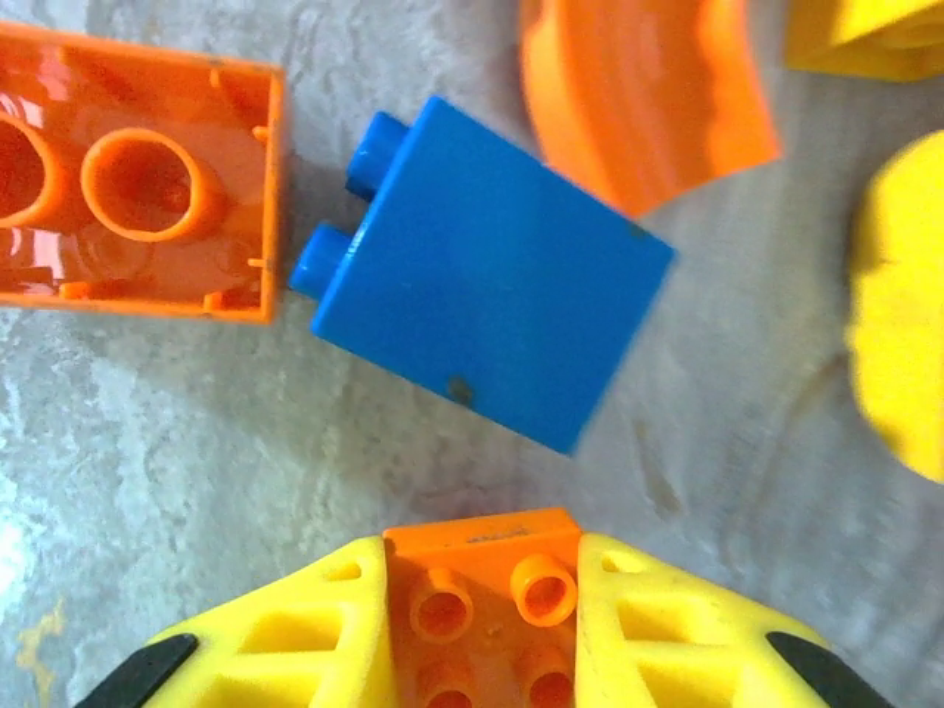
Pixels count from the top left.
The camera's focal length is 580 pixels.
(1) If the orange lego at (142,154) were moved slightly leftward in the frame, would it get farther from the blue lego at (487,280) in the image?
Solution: yes
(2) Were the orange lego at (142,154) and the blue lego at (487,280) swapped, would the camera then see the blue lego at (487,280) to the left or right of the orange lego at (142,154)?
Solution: left
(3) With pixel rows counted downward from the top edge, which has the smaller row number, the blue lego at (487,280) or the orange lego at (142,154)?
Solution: the orange lego
